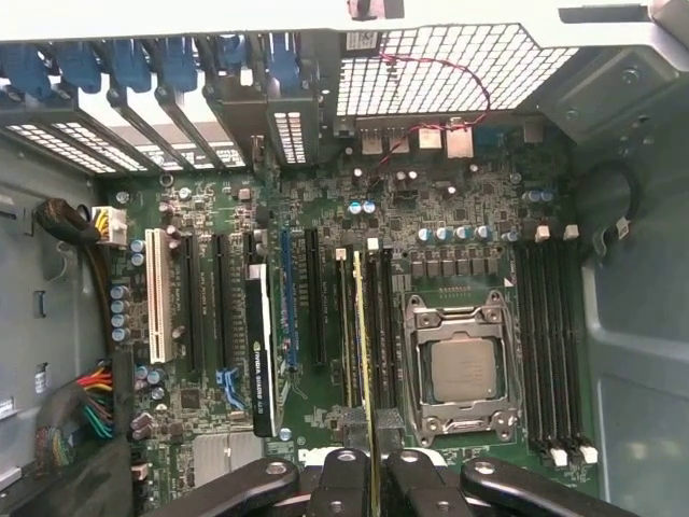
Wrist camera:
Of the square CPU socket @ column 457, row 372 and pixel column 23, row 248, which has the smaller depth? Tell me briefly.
Pixel column 23, row 248, I think.
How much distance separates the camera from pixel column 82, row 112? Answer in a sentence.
It's about 0.186 m away.
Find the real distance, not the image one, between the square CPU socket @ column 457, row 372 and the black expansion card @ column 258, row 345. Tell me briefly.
Estimated: 0.139 m.
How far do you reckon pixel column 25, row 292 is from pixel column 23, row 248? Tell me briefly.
0.022 m or so.
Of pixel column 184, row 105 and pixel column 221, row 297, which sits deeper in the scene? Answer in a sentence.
Pixel column 221, row 297 is the farther one.
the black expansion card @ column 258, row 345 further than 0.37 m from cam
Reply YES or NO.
NO
